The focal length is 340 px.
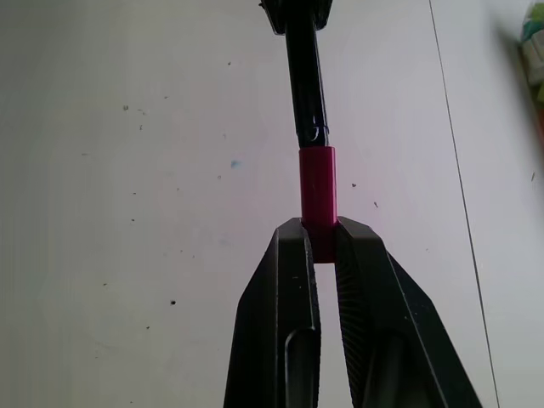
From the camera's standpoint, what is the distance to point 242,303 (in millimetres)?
65

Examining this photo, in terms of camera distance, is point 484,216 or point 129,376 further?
point 484,216

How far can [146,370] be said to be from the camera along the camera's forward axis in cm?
13.2

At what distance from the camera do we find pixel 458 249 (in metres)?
0.254

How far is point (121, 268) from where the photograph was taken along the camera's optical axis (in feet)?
0.440

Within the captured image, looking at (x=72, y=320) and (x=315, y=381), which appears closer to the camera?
(x=315, y=381)

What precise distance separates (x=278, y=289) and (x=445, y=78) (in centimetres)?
30.0

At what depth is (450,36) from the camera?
1.018 feet

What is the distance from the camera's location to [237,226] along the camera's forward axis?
163 millimetres

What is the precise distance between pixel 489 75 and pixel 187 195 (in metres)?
0.342

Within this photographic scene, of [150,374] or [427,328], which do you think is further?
[150,374]

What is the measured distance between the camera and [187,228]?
152 millimetres

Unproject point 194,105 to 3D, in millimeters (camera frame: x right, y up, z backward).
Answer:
(-36, 47, -163)

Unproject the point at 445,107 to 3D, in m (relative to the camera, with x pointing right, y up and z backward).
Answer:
(0.151, 0.081, -0.281)

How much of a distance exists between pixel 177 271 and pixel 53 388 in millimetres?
58

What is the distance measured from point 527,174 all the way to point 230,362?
39.3cm

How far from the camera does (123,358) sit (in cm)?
12.8

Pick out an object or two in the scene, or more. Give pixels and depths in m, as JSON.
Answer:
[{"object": "cap", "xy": [316, 194], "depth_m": 0.096}]
